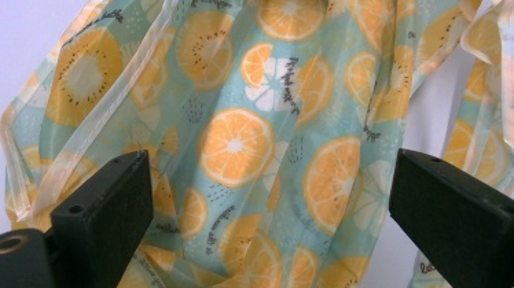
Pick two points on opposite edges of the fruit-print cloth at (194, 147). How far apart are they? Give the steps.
True span ~ 22.5 cm
Endpoints: (6, 147), (397, 147)
Apparent span = 397 - 6 = 391 px
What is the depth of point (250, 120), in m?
0.203
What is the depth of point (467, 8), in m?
0.157
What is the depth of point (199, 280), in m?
0.162
